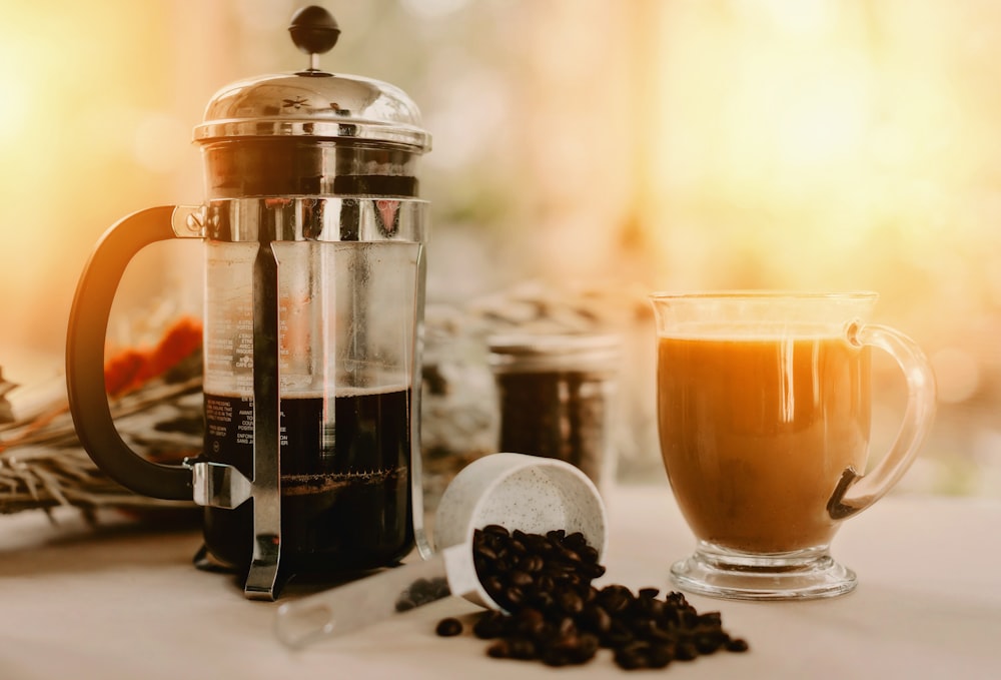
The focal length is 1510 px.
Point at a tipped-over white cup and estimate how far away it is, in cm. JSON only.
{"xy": [517, 507], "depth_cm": 65.9}
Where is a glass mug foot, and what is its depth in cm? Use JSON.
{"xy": [763, 575], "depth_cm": 64.2}
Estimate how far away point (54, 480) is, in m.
0.721
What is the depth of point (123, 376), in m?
0.767
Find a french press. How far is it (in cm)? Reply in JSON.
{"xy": [287, 323], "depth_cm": 63.0}
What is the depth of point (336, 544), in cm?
63.7
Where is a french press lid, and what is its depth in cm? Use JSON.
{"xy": [310, 128], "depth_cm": 61.4}
